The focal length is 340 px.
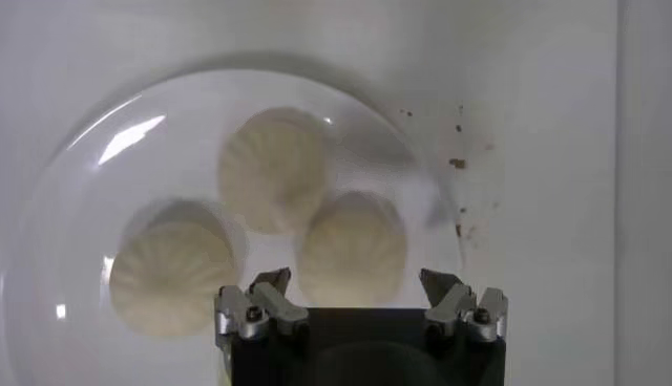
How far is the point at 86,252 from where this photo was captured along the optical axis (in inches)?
9.39

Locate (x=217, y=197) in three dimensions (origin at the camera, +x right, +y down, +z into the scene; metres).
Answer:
(-0.089, 0.002, 0.249)

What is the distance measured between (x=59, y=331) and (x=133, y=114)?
6.31 inches

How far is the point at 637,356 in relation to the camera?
0.31 metres

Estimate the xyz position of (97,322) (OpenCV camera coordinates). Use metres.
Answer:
(-0.172, 0.091, 0.242)

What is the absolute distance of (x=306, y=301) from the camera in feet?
0.89

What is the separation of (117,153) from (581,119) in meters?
0.36

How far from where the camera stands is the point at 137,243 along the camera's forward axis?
243mm

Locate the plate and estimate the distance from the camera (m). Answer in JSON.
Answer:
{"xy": [75, 168], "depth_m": 0.229}

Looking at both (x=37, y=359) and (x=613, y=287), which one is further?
(x=613, y=287)

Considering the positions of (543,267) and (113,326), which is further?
(543,267)

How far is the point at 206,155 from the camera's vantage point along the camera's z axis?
0.805 feet

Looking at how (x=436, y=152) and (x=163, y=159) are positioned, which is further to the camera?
(x=436, y=152)

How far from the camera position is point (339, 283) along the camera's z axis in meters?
0.27

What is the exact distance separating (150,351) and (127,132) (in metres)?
0.16

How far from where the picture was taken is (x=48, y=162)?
0.24 metres

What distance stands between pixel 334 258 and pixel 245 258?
6.7 cm

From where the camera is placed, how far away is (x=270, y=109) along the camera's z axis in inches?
9.72
